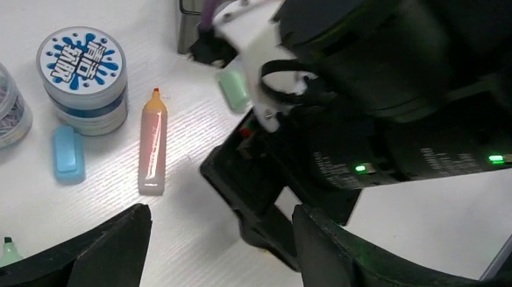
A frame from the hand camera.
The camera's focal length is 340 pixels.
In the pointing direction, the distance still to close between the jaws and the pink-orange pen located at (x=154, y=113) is 16.2 cm.
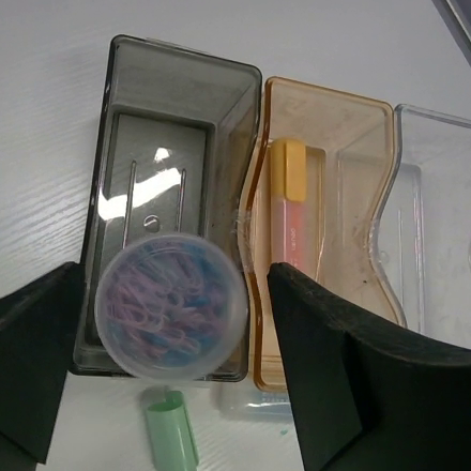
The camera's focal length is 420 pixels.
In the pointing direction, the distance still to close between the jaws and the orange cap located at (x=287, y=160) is 11.4 cm.
